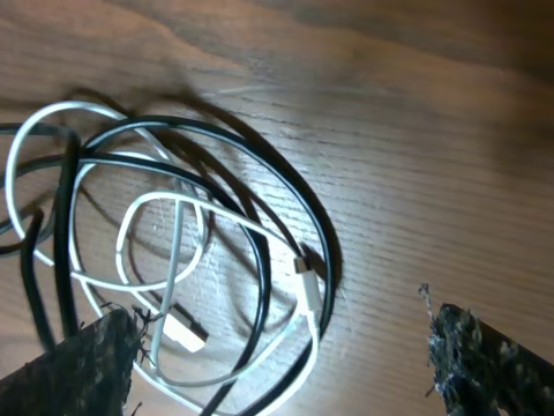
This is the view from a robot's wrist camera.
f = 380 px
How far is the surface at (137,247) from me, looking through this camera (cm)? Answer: ~18.6cm
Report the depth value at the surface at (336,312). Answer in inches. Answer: ~6.8in
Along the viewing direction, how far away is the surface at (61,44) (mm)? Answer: ~150mm
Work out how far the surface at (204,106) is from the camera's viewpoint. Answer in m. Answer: ~0.146m
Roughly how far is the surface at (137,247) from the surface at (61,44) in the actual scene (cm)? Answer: ~9.5cm
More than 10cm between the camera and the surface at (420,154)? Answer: yes
